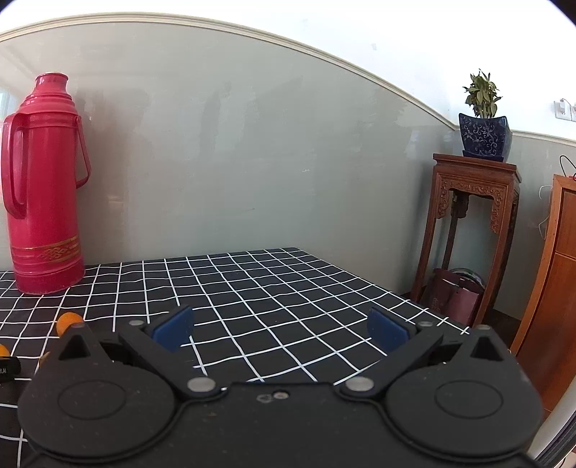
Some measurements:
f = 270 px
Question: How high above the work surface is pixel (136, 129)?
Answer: 26.8cm

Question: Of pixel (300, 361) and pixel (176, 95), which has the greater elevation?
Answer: pixel (176, 95)

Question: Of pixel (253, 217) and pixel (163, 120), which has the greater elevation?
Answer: pixel (163, 120)

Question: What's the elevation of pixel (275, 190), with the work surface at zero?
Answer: 14.2cm

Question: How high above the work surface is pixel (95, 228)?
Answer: 7.1cm

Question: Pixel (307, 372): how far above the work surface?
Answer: 0.0cm

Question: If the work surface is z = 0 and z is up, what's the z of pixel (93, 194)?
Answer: 13.9cm

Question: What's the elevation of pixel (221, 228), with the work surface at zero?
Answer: 5.5cm

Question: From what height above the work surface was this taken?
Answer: 18.1cm

